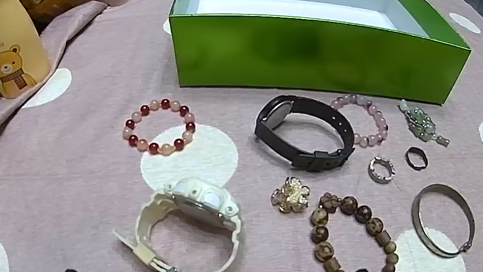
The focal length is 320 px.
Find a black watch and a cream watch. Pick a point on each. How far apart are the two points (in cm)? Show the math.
Black watch: pixel (313, 162), depth: about 21.2 cm
Cream watch: pixel (207, 204), depth: about 16.8 cm
Offset across the image: about 7.6 cm
Depth offset = 21.2 - 16.8 = 4.4 cm
Distance = sqrt(offset across the image^2 + depth offset^2) = sqrt(7.6^2 + 4.4^2) = 8.8 cm
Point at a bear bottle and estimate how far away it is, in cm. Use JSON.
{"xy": [6, 40], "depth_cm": 24.2}
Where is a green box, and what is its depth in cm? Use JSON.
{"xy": [374, 38], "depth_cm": 21.7}
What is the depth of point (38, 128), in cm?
26.0
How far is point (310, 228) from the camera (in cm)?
20.0
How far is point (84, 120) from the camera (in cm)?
26.3
